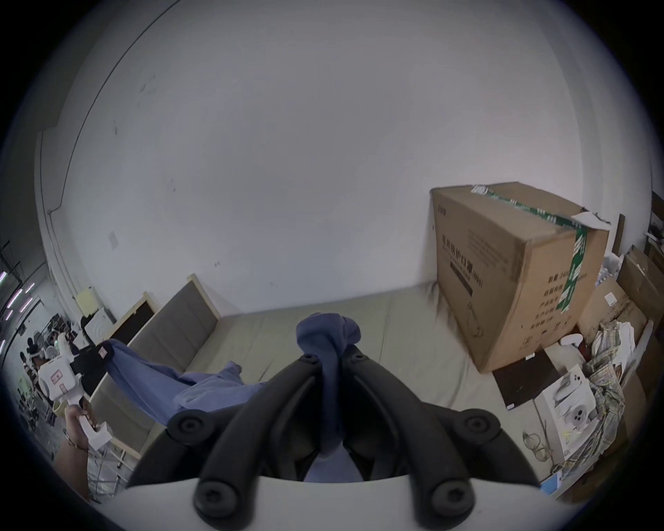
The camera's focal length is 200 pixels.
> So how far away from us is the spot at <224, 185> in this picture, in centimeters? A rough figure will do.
Roughly 87 centimeters
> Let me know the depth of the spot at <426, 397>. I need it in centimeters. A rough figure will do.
Roughly 50 centimeters
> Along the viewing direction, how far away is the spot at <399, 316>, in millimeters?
Roughly 865 millimeters
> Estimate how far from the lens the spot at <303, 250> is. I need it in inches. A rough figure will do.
Roughly 40 inches
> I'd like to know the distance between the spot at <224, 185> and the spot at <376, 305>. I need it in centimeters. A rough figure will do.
Roughly 100 centimeters
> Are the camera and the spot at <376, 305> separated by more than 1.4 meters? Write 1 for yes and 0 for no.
0
